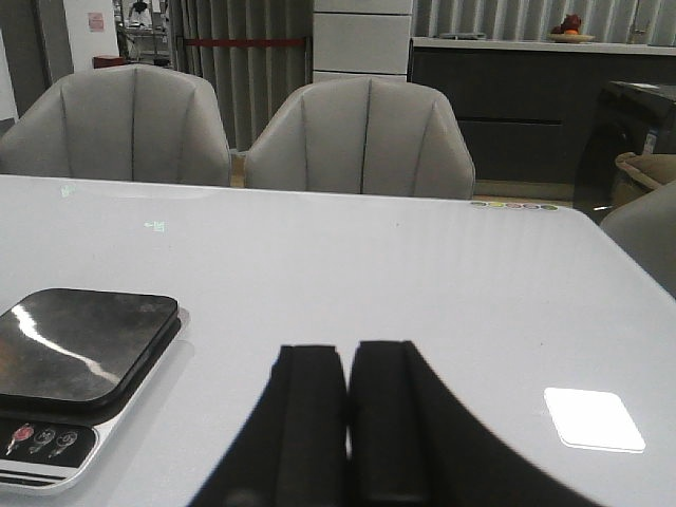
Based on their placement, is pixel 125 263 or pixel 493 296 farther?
pixel 125 263

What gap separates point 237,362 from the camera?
0.443m

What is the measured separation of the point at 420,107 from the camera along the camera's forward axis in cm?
111.7

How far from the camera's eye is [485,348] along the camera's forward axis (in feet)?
1.559

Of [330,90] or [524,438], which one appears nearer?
[524,438]

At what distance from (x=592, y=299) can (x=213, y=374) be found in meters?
0.406

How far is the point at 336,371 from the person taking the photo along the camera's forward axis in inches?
4.46

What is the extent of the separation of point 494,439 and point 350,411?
0.091 ft

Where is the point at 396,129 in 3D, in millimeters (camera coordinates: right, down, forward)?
(135, -244, 1135)

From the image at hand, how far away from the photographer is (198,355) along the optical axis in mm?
450

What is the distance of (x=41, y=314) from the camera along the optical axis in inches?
17.02

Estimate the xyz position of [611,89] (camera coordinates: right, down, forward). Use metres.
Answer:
(1.075, -0.591, 2.043)

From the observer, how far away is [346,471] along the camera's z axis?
3.26 inches

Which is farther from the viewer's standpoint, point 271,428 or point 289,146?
point 289,146

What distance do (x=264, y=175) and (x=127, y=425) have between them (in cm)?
78.1

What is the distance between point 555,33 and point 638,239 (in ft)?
9.785

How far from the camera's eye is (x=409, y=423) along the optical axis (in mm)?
94

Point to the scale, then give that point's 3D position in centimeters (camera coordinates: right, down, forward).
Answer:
(79, 350), at (-18.9, 8.1, 38.9)
